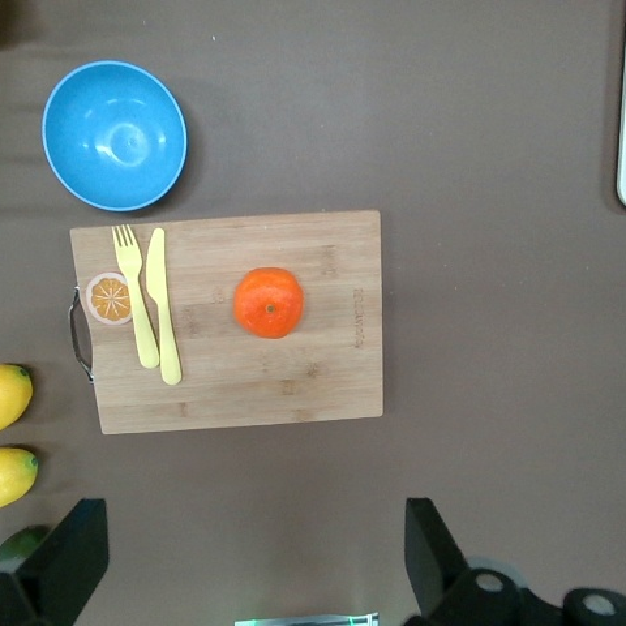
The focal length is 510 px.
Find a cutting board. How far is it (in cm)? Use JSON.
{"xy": [316, 374], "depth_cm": 58.1}
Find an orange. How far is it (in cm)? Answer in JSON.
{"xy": [269, 292], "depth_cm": 49.7}
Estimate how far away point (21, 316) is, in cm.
56.5
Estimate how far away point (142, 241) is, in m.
0.537
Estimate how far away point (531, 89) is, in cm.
53.0
